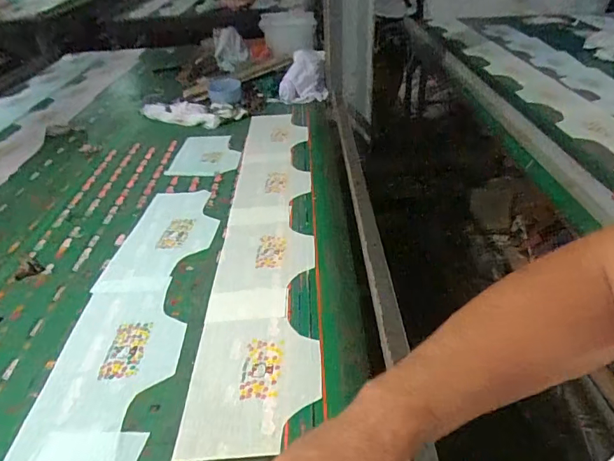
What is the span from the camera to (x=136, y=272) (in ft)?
2.669

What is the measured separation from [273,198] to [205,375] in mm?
473

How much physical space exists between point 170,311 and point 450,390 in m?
0.495

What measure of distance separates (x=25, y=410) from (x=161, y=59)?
1.821 metres

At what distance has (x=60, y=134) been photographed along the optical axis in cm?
140.0

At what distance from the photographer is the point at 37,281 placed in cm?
81.9

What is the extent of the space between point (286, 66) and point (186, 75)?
1.401ft

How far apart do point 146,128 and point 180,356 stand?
1.008m

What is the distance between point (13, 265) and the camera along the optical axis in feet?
2.830

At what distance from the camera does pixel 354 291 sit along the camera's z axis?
80.8cm

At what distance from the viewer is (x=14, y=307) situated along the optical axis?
0.759 metres

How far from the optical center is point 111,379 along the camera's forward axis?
24.41 inches

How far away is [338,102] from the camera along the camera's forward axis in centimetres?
154.7

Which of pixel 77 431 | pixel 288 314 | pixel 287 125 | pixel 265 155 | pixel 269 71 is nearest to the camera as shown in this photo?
pixel 77 431

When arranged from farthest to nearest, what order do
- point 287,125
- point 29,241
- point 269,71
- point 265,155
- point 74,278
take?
point 269,71
point 287,125
point 265,155
point 29,241
point 74,278

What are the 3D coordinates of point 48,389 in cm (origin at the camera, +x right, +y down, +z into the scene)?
(-33.7, 20.8, 61.7)

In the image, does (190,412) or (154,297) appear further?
(154,297)

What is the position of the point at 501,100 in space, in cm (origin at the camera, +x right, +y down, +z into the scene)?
(65.5, -43.5, 148.1)

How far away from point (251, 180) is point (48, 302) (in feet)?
1.500

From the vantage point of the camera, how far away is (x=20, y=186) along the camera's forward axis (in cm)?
118.4

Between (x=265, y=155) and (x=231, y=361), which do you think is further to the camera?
(x=265, y=155)

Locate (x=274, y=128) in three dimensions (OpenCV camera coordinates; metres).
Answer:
(-0.094, -0.301, 1.352)

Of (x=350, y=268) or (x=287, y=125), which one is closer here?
(x=350, y=268)
